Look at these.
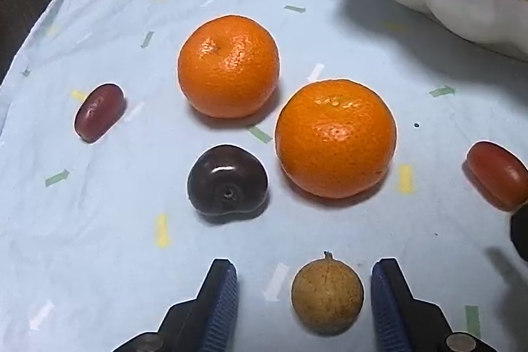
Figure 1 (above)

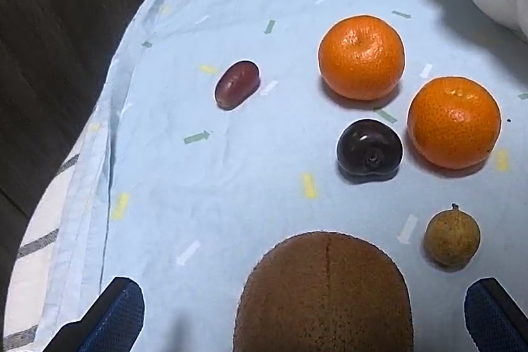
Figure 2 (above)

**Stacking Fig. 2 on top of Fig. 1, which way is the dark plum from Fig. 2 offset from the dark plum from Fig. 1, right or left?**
right

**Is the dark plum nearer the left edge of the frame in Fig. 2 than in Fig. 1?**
no

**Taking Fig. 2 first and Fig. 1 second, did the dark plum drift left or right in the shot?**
left

